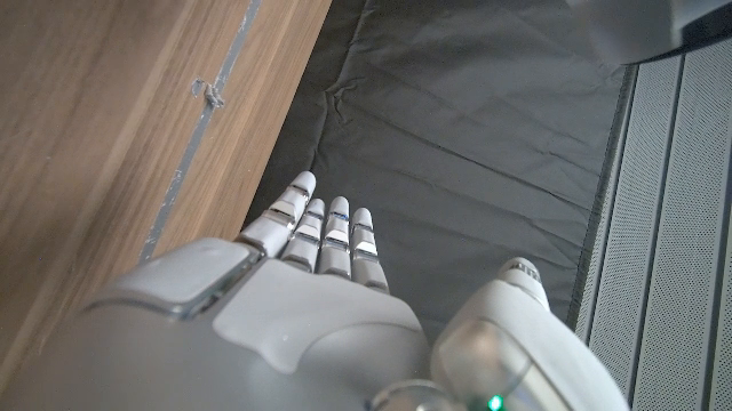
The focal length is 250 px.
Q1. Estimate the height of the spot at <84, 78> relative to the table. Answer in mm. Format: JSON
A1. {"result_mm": 0}

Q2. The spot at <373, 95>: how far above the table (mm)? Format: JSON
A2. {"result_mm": 155}

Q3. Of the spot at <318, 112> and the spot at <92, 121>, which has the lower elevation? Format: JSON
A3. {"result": "spot at <92, 121>"}

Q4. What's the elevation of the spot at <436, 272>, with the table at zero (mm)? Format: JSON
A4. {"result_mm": 424}

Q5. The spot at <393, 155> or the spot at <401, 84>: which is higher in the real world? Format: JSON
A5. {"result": "spot at <393, 155>"}

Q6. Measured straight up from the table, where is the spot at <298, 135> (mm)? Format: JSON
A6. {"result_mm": 36}

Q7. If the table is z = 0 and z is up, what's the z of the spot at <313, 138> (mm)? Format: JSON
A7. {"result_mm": 65}

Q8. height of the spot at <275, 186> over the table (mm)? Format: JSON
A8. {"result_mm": 29}

